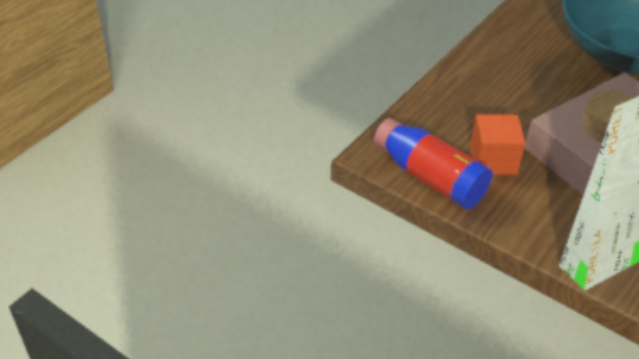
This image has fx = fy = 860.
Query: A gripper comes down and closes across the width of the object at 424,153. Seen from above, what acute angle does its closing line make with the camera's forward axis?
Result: 43°
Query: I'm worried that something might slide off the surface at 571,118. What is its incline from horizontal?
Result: 0°
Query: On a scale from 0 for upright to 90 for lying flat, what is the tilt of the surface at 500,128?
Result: 90°
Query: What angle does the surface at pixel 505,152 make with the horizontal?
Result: 88°
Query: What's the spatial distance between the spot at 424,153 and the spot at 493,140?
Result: 6.9 centimetres
